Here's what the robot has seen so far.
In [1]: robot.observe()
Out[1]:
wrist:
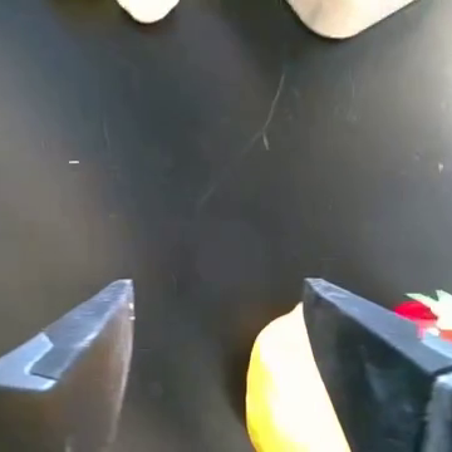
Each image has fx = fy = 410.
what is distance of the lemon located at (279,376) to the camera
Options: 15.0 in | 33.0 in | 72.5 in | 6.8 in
6.8 in

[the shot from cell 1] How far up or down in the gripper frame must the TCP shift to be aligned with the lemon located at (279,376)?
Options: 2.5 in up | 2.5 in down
2.5 in down

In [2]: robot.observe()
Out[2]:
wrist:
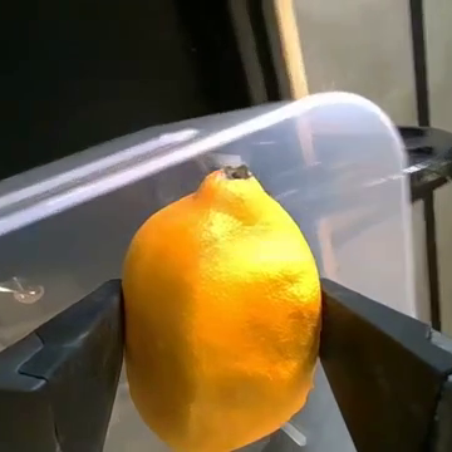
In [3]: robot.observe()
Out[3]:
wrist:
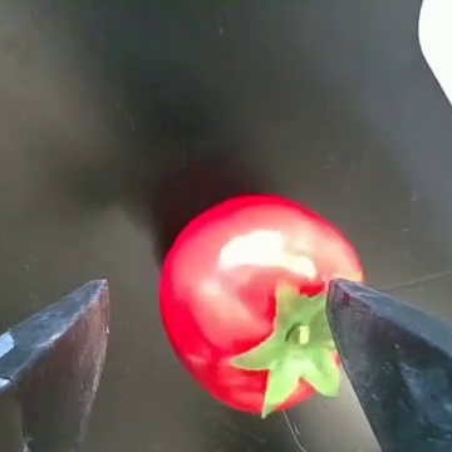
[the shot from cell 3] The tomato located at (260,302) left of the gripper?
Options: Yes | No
No

